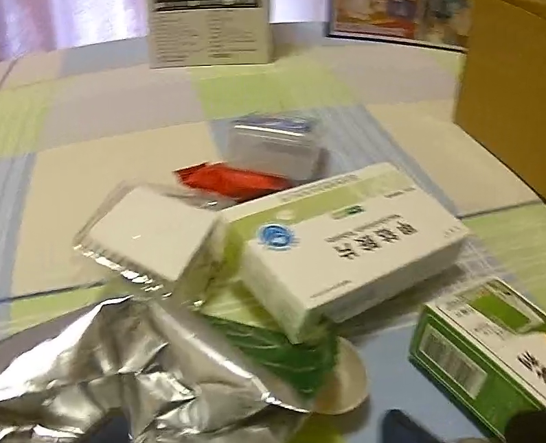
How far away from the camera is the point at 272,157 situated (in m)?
0.31

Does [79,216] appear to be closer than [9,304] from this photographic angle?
No

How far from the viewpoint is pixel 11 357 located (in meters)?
0.17

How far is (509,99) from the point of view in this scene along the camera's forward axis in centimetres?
36.5

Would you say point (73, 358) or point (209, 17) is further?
point (209, 17)

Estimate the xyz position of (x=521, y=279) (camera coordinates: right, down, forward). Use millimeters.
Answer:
(151, 31, 283)

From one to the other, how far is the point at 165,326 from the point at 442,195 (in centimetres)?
23.8

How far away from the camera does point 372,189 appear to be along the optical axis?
27.5 centimetres

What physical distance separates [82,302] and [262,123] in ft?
0.49

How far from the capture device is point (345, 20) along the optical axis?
0.61 m

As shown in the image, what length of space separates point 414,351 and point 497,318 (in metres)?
0.04

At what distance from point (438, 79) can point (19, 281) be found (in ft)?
1.52

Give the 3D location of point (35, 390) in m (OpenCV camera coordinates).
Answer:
(-0.088, 0.060, 0.167)

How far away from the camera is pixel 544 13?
390mm

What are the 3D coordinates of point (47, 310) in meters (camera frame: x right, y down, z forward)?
(-0.120, 0.045, 0.251)

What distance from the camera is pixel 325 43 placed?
1.981 ft

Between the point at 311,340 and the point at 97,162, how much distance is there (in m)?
0.24

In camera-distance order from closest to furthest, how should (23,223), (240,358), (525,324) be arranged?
(240,358), (525,324), (23,223)

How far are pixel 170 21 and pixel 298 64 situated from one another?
0.467ft

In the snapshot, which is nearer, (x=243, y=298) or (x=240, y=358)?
(x=240, y=358)

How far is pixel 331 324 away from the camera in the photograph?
0.22 metres

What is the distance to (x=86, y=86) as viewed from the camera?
1.609ft

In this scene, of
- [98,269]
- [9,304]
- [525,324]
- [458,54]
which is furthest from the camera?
[458,54]
